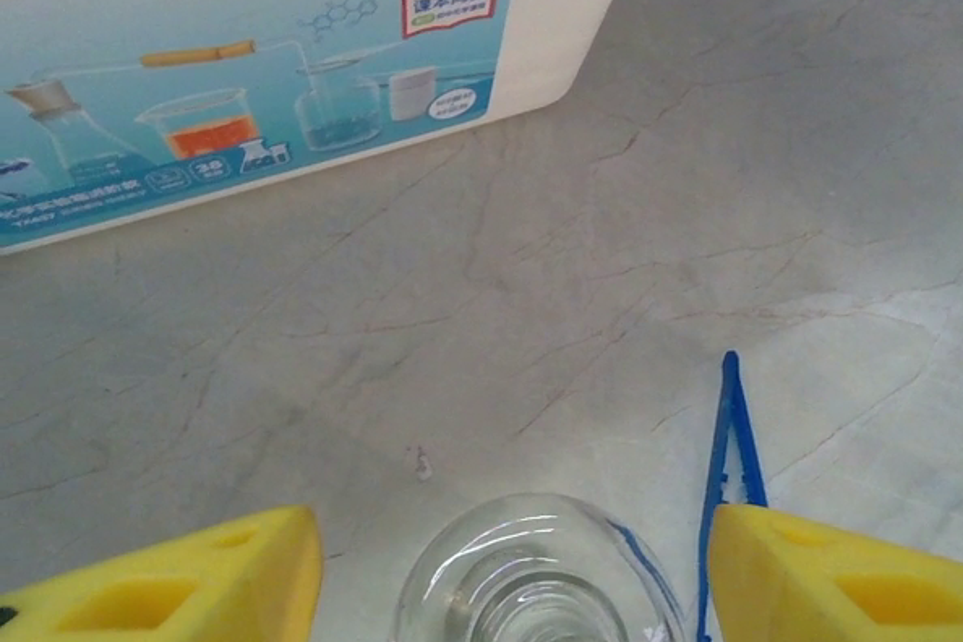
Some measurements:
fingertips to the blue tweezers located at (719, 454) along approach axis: 11.3 cm
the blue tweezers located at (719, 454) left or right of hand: Right
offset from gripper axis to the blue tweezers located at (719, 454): Right 7.5 cm; down 7.9 cm
